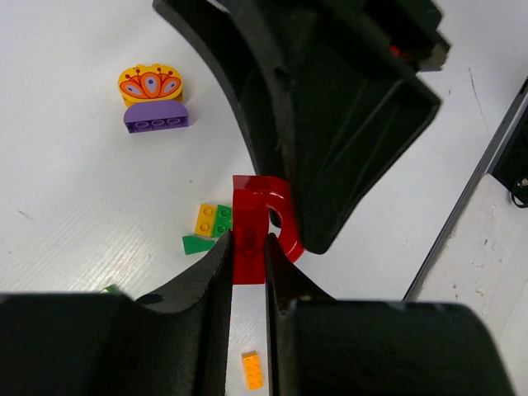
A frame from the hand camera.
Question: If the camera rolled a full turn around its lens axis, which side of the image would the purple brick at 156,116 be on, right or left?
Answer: Left.

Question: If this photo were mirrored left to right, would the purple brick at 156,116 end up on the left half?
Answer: No.

